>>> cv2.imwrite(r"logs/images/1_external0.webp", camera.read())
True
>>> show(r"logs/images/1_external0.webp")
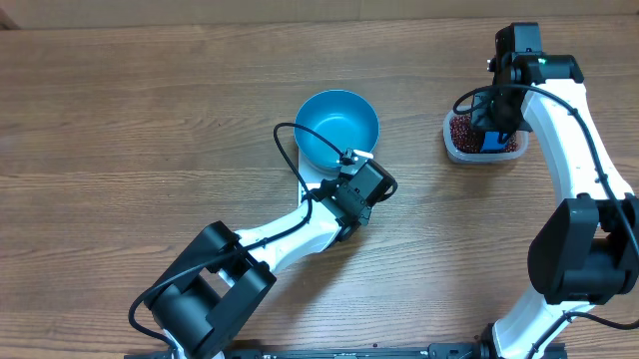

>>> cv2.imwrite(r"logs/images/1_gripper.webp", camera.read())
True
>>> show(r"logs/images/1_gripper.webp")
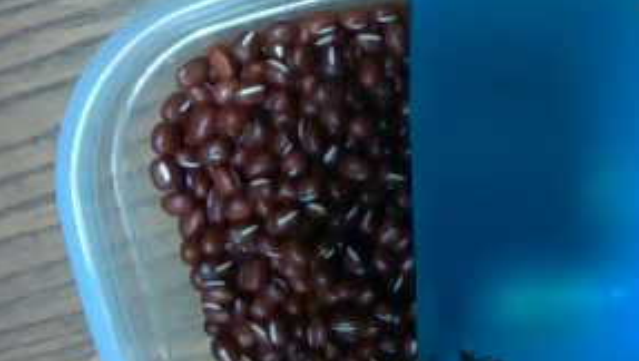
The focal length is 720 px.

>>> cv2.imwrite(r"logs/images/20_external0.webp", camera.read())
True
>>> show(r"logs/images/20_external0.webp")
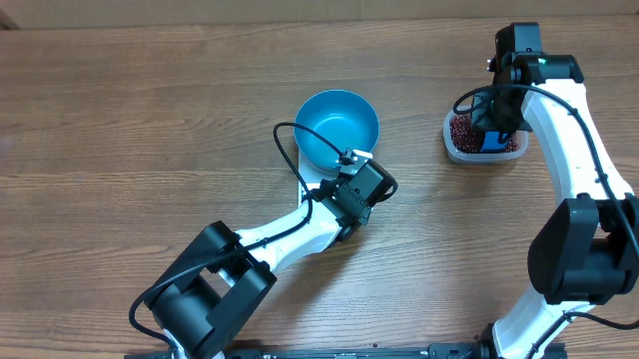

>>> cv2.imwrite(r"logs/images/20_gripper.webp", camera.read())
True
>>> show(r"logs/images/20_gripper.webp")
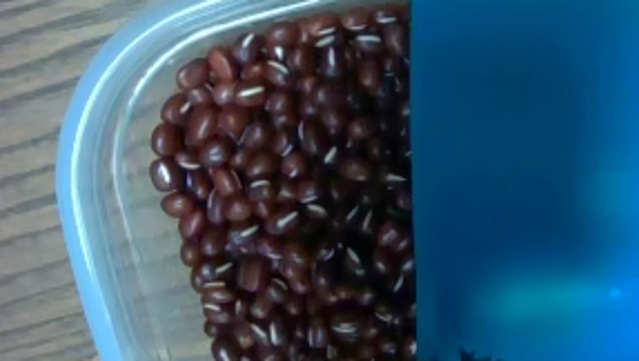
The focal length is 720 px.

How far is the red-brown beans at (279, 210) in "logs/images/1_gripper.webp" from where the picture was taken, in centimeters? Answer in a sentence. The distance from the camera to the red-brown beans at (279, 210) in "logs/images/1_gripper.webp" is 16.4cm.
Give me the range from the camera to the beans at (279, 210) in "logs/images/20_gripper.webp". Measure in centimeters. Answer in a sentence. The distance from the camera to the beans at (279, 210) in "logs/images/20_gripper.webp" is 16.4cm.
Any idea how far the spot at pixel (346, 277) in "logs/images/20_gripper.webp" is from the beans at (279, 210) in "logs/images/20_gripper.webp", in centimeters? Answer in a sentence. In the real scene, the spot at pixel (346, 277) in "logs/images/20_gripper.webp" and the beans at (279, 210) in "logs/images/20_gripper.webp" are separated by 2.1cm, point to point.
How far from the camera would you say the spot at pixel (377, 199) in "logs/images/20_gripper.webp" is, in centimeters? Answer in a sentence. The spot at pixel (377, 199) in "logs/images/20_gripper.webp" is at a depth of 16.3cm.
